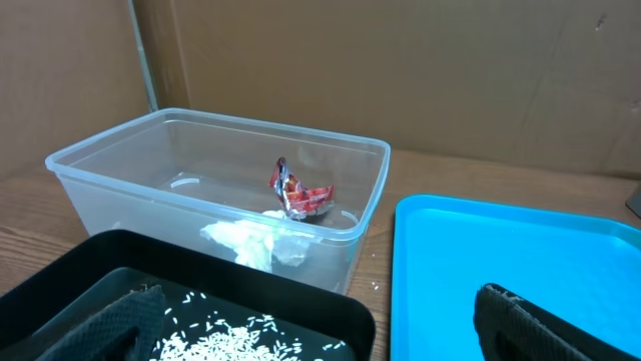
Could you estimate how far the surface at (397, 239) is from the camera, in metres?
0.368 metres
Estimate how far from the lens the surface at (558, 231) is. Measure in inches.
16.0 inches
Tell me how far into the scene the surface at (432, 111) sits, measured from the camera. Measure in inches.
22.3 inches
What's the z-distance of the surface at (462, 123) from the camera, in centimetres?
56.2 centimetres
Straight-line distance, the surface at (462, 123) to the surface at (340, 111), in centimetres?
21.8 centimetres
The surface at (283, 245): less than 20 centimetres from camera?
nope
